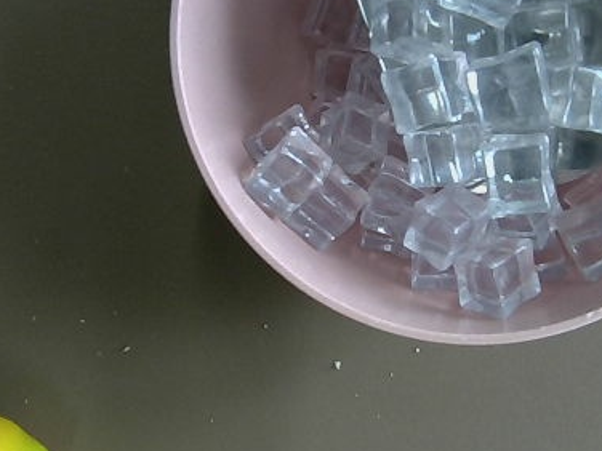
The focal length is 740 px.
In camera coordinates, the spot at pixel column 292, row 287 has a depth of 35 centimetres.
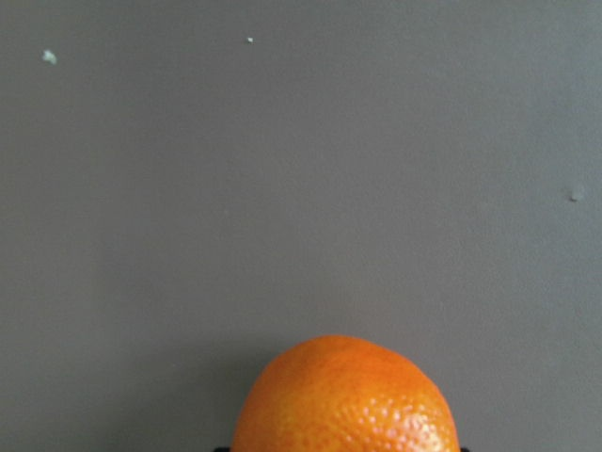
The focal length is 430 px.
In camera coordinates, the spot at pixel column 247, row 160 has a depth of 18 centimetres.
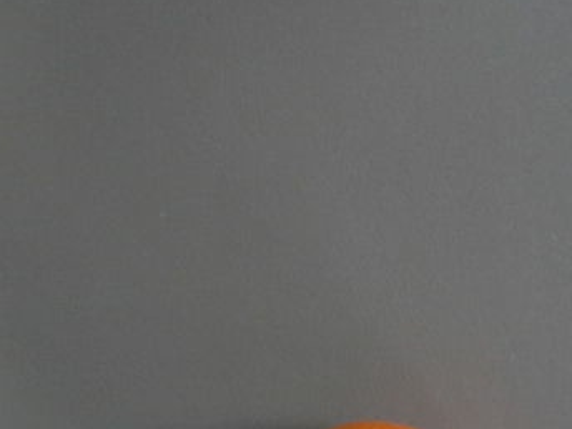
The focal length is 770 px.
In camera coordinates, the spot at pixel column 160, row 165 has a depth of 20 centimetres.
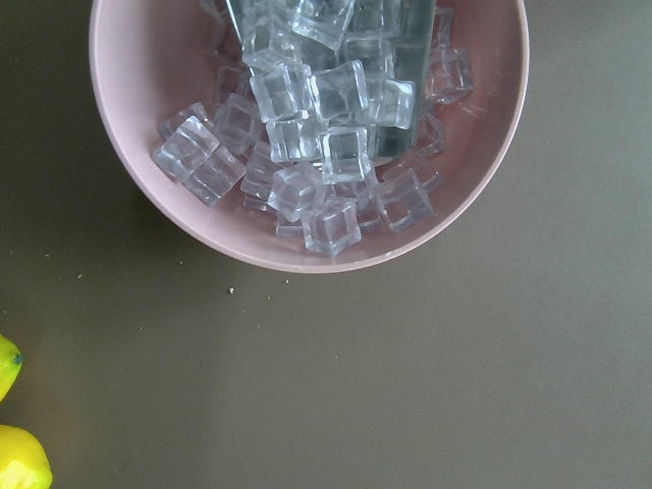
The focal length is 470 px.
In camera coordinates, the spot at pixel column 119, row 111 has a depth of 22 centimetres.
